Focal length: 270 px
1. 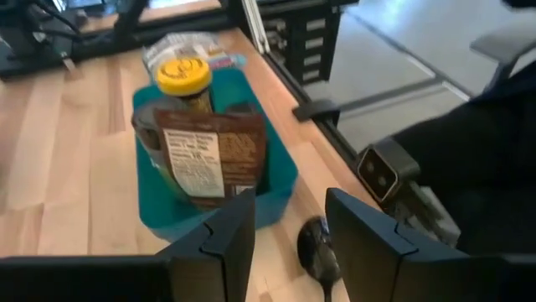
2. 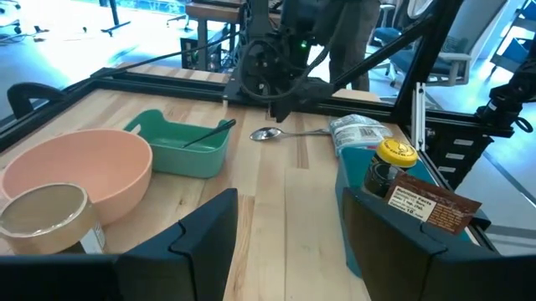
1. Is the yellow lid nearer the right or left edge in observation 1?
left
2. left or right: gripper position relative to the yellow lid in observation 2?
left
